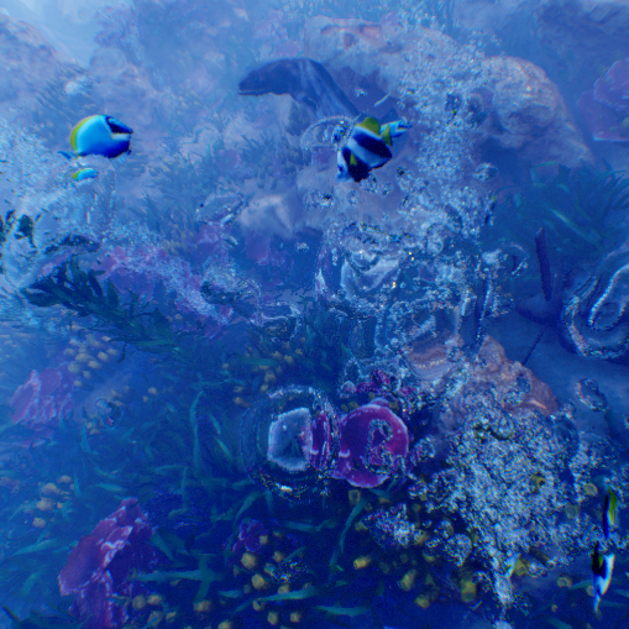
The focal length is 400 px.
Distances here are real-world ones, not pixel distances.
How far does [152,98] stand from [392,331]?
9.80 meters

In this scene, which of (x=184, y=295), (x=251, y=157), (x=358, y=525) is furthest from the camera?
(x=251, y=157)

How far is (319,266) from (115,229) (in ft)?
18.5

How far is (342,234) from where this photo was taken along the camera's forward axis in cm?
793

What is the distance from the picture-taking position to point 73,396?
8944 mm

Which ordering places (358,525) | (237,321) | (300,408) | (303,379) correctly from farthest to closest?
(237,321)
(303,379)
(300,408)
(358,525)

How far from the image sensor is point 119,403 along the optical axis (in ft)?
26.6

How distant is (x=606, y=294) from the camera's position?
506cm

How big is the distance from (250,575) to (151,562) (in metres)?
1.53

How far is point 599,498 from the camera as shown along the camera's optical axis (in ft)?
15.4

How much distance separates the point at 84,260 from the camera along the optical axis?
29.9ft

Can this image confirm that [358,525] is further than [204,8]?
No

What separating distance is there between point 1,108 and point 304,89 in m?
8.81

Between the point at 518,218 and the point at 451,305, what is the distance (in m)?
1.97

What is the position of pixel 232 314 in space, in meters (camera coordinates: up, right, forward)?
(0.00, -1.78, 8.70)

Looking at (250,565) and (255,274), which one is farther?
(255,274)

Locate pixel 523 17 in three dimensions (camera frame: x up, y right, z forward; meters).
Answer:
(6.97, 4.92, 9.23)

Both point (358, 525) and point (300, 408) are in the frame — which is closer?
point (358, 525)

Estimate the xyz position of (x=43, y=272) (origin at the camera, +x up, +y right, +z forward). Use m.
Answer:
(0.52, -3.38, 5.02)

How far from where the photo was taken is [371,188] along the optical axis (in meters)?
8.17

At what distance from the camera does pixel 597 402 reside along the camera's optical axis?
5.30m

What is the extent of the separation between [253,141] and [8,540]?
10.5 m

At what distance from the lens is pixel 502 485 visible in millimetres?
3911
